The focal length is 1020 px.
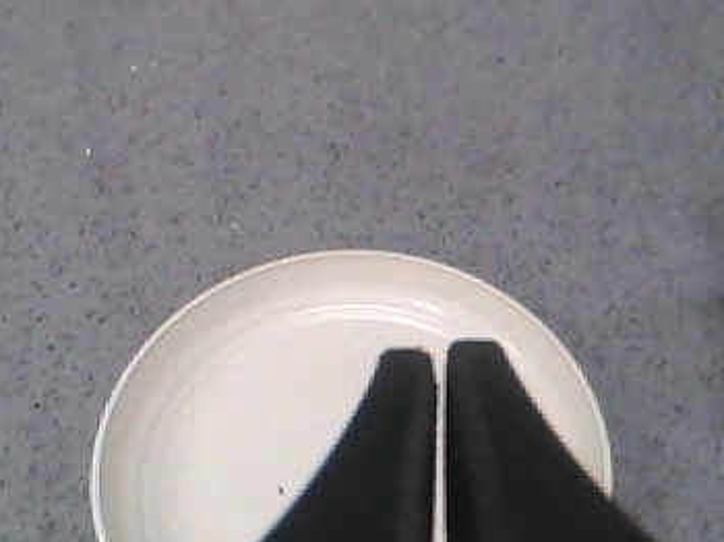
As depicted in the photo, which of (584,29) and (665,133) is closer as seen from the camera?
(665,133)

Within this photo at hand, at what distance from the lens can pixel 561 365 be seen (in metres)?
0.438

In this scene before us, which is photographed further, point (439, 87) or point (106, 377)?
point (439, 87)

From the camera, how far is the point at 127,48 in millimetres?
619

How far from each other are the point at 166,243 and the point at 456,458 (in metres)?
0.426

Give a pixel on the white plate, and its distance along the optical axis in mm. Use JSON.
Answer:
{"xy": [214, 408], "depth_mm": 438}

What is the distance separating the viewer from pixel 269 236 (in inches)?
20.31

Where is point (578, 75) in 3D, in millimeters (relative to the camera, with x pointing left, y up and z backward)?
(-134, 120, -616)

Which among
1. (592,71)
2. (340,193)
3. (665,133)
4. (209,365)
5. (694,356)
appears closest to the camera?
(209,365)

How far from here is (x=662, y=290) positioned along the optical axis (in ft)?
1.644

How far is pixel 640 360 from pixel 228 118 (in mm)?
262

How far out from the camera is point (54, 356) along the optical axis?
0.469 meters

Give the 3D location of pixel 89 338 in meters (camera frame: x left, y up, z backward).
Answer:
(0.120, -0.029, -0.475)

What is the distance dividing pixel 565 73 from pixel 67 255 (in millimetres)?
310

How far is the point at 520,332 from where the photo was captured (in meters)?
0.452

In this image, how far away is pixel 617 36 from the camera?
0.646 meters

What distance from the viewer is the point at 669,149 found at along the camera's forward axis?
0.571 metres

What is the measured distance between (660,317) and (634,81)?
0.187m
